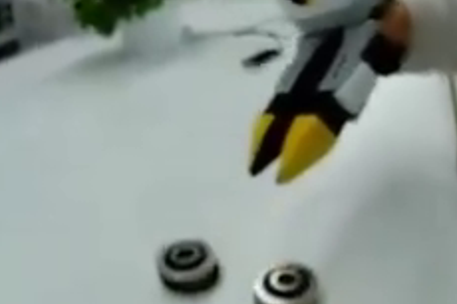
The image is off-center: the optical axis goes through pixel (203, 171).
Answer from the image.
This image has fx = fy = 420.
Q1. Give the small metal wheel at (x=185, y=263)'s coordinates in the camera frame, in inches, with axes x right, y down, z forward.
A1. [-0.6, 2.6, 11.1]

